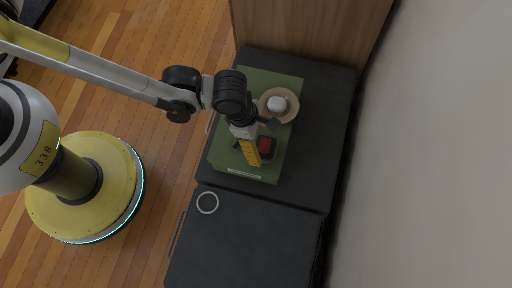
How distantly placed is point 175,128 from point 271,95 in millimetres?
866

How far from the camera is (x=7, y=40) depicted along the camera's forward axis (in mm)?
516

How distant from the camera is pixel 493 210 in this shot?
11.74 inches

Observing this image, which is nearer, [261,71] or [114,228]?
[261,71]

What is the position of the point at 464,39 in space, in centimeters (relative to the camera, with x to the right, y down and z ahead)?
(25.9, -13.0, 45.0)

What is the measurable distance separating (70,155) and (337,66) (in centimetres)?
97.0

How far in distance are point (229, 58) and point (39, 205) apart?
3.681ft

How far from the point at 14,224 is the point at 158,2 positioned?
1375 millimetres

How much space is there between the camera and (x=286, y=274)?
0.999 m

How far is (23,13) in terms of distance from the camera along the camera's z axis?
5.840 ft

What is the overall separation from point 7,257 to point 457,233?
1.859m

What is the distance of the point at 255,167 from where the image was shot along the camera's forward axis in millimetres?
1001

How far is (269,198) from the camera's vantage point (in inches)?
42.87

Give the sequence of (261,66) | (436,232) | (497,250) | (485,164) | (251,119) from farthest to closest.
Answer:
(261,66)
(251,119)
(436,232)
(485,164)
(497,250)

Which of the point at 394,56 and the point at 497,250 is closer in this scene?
the point at 497,250

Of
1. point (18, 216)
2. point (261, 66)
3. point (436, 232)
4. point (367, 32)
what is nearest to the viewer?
point (436, 232)

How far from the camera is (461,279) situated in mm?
322

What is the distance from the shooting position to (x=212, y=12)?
2051mm

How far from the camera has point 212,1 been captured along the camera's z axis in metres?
2.079

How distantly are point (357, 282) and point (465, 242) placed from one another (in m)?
0.408

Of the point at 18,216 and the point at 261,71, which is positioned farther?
the point at 18,216

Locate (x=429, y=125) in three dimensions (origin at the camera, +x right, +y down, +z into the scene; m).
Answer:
(0.241, -0.026, 0.503)

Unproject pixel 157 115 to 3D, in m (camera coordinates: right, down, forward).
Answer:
(-0.499, -0.144, 1.833)
